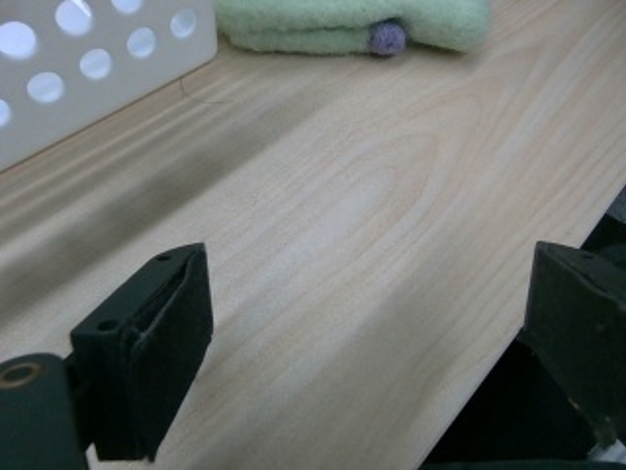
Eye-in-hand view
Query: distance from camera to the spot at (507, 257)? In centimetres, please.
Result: 13.3 centimetres
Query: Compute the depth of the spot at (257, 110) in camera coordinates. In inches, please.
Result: 6.0 inches
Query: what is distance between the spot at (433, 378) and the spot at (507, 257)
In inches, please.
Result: 1.9 inches
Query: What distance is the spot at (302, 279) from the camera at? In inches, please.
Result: 4.9 inches
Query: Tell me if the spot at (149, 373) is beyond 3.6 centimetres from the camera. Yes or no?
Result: Yes
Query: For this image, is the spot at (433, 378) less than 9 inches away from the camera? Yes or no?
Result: Yes
